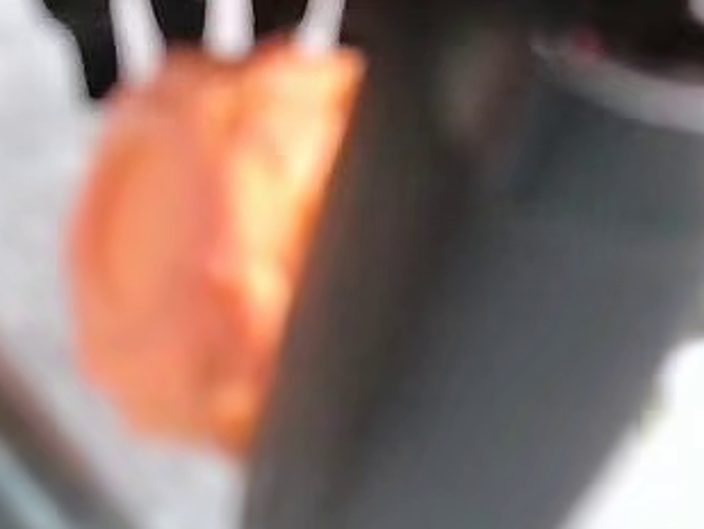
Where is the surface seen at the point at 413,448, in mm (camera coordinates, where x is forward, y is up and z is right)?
(65, -16, 5)

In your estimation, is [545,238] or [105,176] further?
[105,176]

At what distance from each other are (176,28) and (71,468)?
0.103 m

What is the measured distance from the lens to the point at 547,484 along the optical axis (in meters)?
0.067

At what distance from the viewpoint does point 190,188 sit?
0.115 metres

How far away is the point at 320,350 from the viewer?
6.7cm

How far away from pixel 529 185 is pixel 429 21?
0.016m

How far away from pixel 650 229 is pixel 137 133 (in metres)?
0.097

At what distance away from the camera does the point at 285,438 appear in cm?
7.4

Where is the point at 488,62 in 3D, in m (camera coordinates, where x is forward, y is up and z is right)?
(0.049, 0.014, 0.009)

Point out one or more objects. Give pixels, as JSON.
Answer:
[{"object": "orange fruit", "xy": [206, 238]}]

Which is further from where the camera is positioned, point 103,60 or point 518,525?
point 103,60

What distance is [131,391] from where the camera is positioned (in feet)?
0.413

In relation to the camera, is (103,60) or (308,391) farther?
(103,60)

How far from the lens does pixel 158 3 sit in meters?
0.114

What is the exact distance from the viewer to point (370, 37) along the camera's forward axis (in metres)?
0.061

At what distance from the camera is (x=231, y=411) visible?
113 millimetres

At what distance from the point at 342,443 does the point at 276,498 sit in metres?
0.015
